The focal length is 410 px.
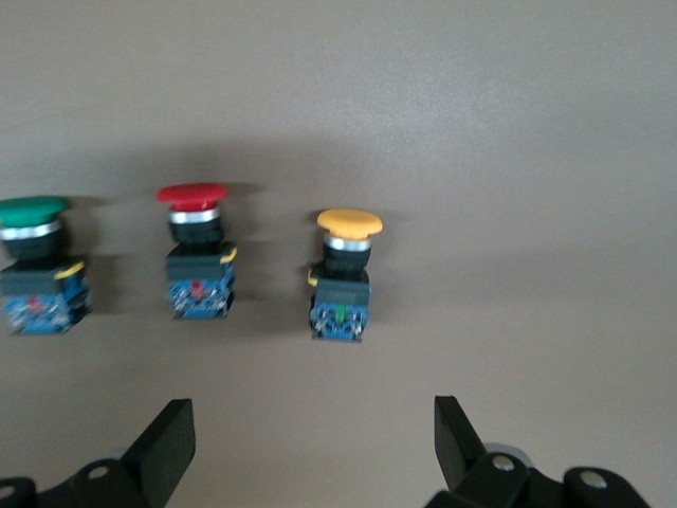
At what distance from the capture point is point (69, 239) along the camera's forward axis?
10.23 inches

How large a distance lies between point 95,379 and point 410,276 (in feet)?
0.768

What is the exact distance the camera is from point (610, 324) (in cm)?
30.2

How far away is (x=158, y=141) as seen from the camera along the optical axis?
0.247m

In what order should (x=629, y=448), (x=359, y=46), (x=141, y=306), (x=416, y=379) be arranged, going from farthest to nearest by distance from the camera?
(x=629, y=448)
(x=416, y=379)
(x=141, y=306)
(x=359, y=46)

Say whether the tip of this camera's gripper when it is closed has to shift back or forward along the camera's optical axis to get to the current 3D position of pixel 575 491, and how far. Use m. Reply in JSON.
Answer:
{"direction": "back", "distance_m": 0.072}

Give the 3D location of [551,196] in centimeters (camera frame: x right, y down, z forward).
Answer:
(14.1, -4.0, 27.2)

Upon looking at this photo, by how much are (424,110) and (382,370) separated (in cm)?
18.2

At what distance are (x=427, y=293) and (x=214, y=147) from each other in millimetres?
170

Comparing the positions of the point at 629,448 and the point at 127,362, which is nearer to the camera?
the point at 127,362

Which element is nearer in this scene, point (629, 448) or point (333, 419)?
point (333, 419)

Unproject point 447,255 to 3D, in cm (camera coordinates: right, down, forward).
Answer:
(7.3, 0.0, 27.9)

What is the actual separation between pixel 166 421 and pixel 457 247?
8.23 inches

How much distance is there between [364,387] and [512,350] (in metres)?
0.113

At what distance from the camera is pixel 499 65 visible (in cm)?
24.7

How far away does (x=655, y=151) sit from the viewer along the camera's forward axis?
26.8cm

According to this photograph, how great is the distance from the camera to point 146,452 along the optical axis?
0.114 m

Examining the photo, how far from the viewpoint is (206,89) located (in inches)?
9.46

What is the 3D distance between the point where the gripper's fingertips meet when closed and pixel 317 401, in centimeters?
14.9

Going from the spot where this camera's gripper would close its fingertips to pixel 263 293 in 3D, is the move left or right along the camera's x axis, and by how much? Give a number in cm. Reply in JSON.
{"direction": "left", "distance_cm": 4.2}

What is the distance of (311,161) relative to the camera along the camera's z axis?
10.09 inches

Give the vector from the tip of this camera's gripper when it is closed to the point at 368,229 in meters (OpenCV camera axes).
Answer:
(0.027, -0.075, 0.077)

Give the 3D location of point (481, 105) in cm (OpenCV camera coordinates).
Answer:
(8.7, -9.3, 25.3)

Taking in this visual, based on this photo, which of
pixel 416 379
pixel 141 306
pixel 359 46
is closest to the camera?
pixel 359 46

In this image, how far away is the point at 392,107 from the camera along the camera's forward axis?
0.250m

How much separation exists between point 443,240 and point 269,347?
0.142 meters

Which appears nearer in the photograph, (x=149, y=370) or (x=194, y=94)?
(x=194, y=94)
